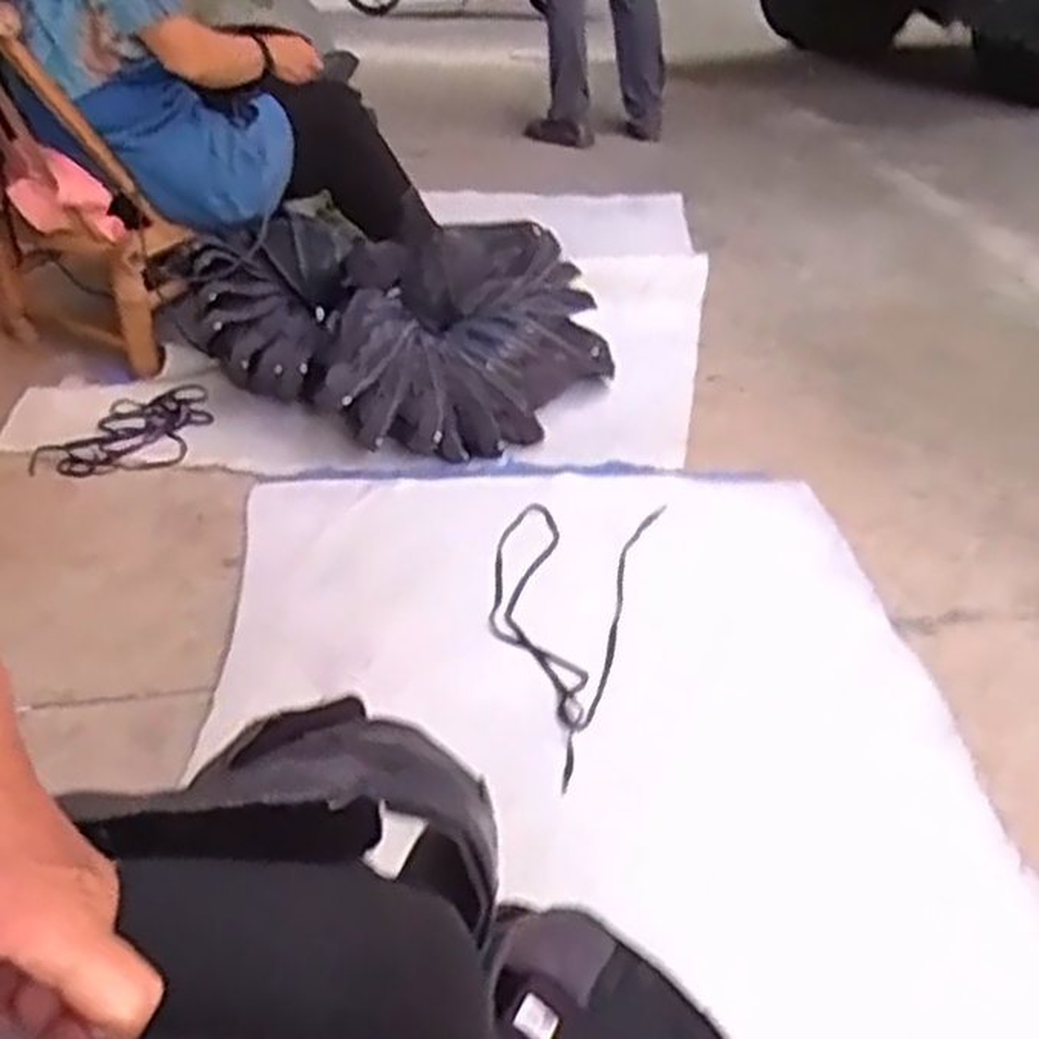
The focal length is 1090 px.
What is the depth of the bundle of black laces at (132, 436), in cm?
171.0
